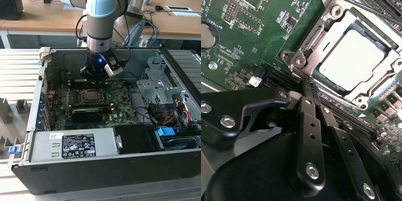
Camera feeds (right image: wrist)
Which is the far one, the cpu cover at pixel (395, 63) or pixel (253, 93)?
The cpu cover at pixel (395, 63)
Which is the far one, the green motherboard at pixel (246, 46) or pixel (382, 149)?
Pixel (382, 149)
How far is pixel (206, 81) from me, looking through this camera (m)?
Approximately 0.156 metres
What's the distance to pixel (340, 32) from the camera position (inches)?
Approximately 5.0 inches
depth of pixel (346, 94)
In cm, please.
Approximately 16.1 centimetres
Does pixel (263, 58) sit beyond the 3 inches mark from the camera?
Yes
